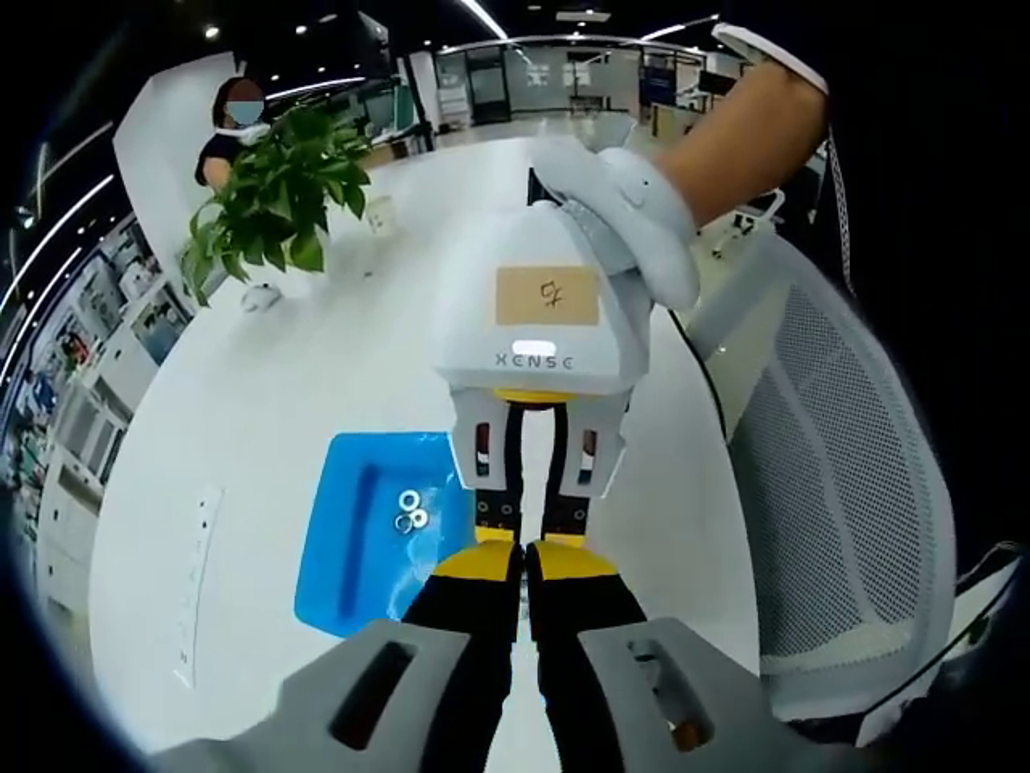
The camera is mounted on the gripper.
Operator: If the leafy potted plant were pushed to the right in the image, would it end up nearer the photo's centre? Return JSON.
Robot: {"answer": "yes"}
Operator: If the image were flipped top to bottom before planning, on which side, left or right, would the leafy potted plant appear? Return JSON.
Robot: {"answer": "left"}
